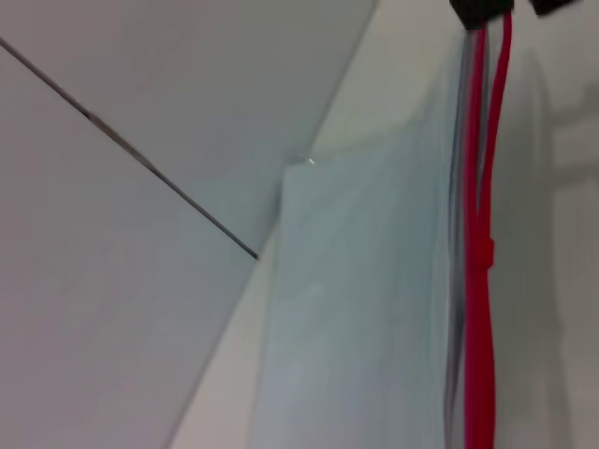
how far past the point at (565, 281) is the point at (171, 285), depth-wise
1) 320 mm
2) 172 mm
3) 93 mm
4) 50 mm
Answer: 3
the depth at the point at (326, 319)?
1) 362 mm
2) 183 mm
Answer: 1
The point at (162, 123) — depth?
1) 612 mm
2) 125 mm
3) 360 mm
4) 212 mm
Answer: 3
